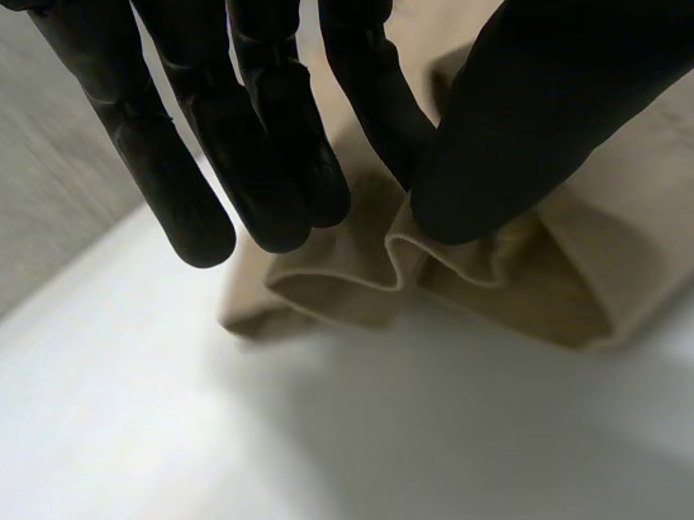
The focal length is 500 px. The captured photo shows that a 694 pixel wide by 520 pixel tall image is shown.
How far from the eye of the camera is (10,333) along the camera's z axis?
0.54 metres

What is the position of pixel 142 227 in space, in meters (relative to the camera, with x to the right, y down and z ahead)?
(-0.250, -0.040, 0.601)

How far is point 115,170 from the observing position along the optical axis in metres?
0.63

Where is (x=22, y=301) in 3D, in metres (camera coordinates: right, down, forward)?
(-0.388, 0.050, 0.581)

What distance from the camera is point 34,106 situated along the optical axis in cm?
56.7

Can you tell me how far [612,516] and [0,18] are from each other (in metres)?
0.71

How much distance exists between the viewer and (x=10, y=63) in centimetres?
54.9

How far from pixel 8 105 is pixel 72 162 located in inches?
3.47

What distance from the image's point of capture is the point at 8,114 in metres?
0.55

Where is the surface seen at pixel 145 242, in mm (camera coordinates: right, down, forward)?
(-237, -21, 577)

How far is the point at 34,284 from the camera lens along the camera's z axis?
0.59 meters

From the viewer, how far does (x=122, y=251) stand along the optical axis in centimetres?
58.1

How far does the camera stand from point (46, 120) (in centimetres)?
57.5

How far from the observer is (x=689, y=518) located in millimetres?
218

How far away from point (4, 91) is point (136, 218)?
198 mm
